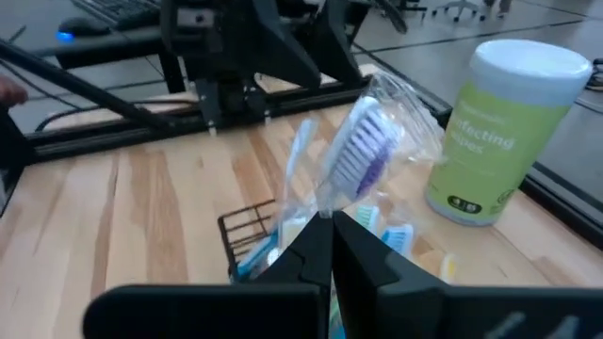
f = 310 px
Of pixel column 562, row 65 and pixel column 278, row 28, the shallower in depth is pixel column 278, row 28.
The camera is separated from pixel column 529, row 126 by 308 millimetres.
The camera's distance to pixel column 277, row 37 comes out to 202 millimetres.
